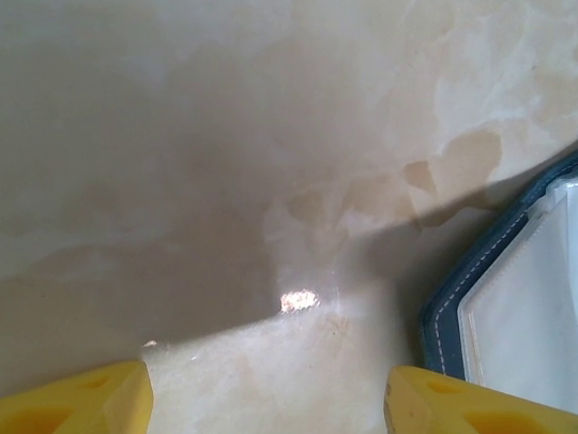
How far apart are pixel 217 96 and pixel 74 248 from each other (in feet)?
0.133

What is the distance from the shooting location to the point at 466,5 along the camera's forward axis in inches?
4.43

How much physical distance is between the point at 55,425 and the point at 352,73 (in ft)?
0.308

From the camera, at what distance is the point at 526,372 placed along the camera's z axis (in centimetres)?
13.7

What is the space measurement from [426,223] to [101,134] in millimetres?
91

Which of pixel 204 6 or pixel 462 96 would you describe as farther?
pixel 462 96

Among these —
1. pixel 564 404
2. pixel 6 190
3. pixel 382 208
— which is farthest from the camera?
pixel 564 404

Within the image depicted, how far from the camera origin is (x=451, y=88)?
11.7 cm

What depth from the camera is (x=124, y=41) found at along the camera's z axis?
74 millimetres

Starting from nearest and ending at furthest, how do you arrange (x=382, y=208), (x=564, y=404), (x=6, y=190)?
(x=6, y=190) → (x=382, y=208) → (x=564, y=404)

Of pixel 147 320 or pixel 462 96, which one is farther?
pixel 462 96

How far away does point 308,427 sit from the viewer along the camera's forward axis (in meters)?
0.121

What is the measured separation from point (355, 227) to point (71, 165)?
6.9cm

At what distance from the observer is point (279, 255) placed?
101 mm

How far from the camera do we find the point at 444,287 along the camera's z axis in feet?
0.366

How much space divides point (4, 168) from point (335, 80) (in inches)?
2.74

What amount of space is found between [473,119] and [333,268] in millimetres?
60

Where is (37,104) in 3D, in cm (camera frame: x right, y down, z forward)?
(-4.3, -1.9, 6.9)

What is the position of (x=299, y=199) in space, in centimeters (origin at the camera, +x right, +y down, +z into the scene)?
(0.2, -0.4, 10.0)

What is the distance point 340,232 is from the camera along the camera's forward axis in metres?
0.109

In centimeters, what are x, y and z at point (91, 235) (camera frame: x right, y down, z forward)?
(-3.8, 0.3, 7.8)

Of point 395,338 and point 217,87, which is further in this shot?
point 395,338

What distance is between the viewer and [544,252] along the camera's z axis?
0.441 feet
